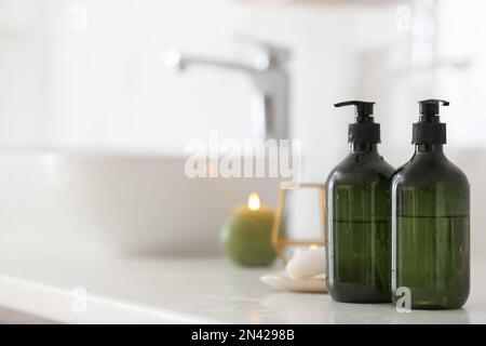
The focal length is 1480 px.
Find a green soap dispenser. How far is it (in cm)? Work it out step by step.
Pixel: (431, 221)
Opposite edges: (429, 100), (431, 307)
Apparent size = √((431 − 429)² + (307 − 100)²) = 207 px
Actual size ≈ 19.7 cm
Depth = focal length × actual size / apparent size = 1480 × 19.7 / 207 = 140.9 cm
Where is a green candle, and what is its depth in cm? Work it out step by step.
Pixel: (250, 234)
Opposite edges: (248, 265), (251, 194)
Apparent size = √((251 − 248)² + (265 − 194)²) = 71 px
Actual size ≈ 8.8 cm
Depth = focal length × actual size / apparent size = 1480 × 8.8 / 71 = 183.4 cm
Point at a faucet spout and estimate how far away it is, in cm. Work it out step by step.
Pixel: (262, 88)
Opposite edges: (170, 51), (287, 110)
Apparent size = √((287 − 170)² + (110 − 51)²) = 131 px
Actual size ≈ 18.1 cm
Depth = focal length × actual size / apparent size = 1480 × 18.1 / 131 = 204.5 cm
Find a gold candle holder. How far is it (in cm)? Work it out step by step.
Pixel: (279, 217)
Opposite edges: (283, 263), (306, 183)
Apparent size = √((306 − 283)² + (263 − 183)²) = 83 px
Actual size ≈ 9.8 cm
Depth = focal length × actual size / apparent size = 1480 × 9.8 / 83 = 174.7 cm
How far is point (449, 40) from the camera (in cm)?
181.0
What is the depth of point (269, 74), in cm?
203.4
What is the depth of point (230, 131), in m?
2.38
